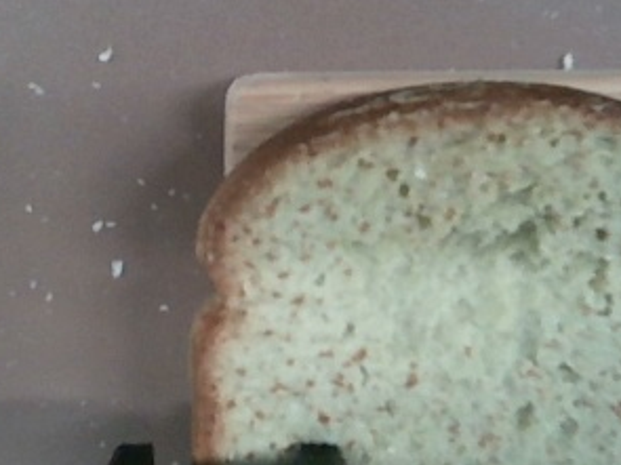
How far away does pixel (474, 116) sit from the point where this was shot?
0.139 metres
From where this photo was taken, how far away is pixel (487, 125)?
0.139 metres
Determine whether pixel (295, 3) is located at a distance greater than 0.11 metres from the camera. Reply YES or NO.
YES
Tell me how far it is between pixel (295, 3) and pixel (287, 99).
0.021 metres
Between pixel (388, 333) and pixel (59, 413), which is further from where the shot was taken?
Pixel (59, 413)
